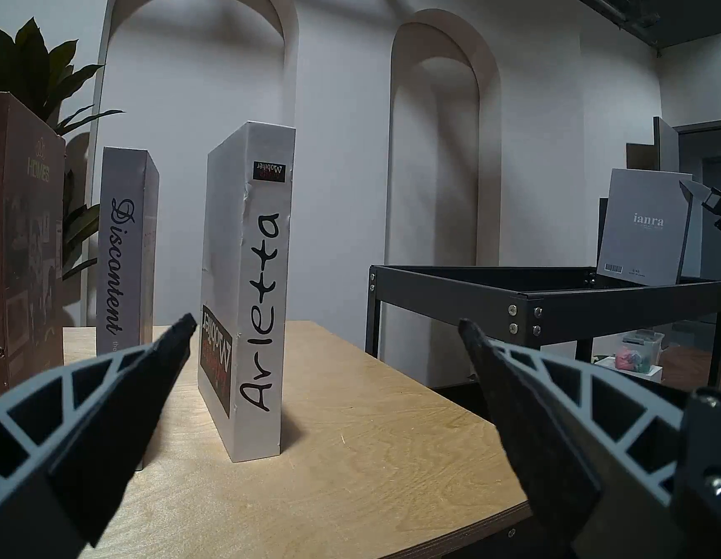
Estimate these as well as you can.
Prompt: The surface at (x=551, y=151) vs the surface at (x=361, y=171), which is nearer the lens?
Response: surface at (x=361, y=171)

Prompt: Quick one: the surface at (x=111, y=84) or the surface at (x=275, y=208), which is farther out from the camera?
Response: surface at (x=111, y=84)

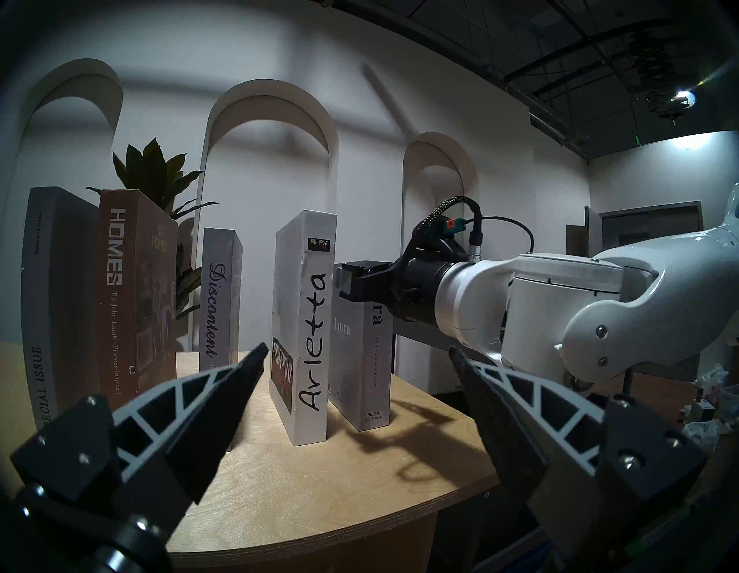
Prompt: The surface at (x=461, y=154) vs the surface at (x=224, y=82), which is nearer the lens?
Response: surface at (x=224, y=82)

Prompt: Quick one: the surface at (x=118, y=120) or the surface at (x=378, y=200), which is farther out from the camera?
Response: surface at (x=378, y=200)

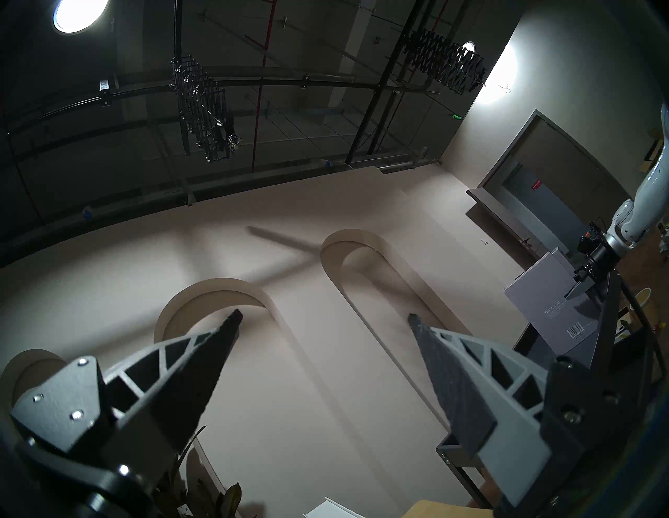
Prompt: The surface at (x=414, y=474) vs the surface at (x=396, y=370), which is nearer the lens?
Response: surface at (x=414, y=474)

Prompt: Quick one: the surface at (x=539, y=62) or the surface at (x=299, y=304), which is farther out from the camera?
Response: surface at (x=539, y=62)

